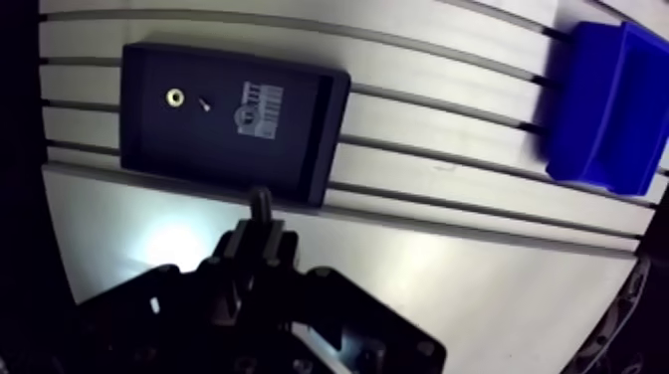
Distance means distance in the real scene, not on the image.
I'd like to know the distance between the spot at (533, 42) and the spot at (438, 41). approx. 97 mm
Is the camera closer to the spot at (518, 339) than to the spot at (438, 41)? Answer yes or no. no
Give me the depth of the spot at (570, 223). approx. 402 mm
